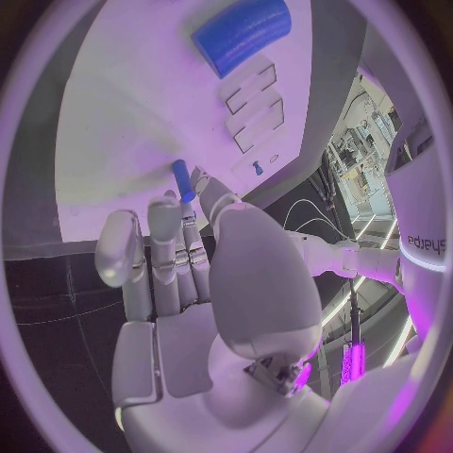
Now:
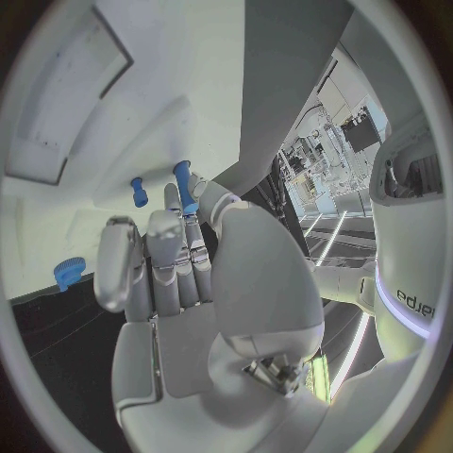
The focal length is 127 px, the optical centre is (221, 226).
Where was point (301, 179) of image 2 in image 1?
[353, 174]
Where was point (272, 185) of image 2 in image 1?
[322, 177]
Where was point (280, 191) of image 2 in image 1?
[330, 182]
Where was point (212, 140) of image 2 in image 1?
[287, 144]
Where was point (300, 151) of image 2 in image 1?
[351, 143]
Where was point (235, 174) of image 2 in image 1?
[294, 165]
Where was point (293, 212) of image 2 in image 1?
[344, 210]
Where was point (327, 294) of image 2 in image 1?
[367, 273]
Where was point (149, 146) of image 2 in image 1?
[264, 146]
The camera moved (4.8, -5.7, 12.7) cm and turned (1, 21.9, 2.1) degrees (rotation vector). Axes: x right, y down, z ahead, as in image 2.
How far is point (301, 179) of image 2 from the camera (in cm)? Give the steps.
Match in image 1: (353, 174)
Lens distortion: too large to triangulate
Estimated depth ≈ 300.5 cm
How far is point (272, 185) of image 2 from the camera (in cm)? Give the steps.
Match in image 1: (322, 177)
Lens distortion: too large to triangulate
Estimated depth ≈ 67.8 cm
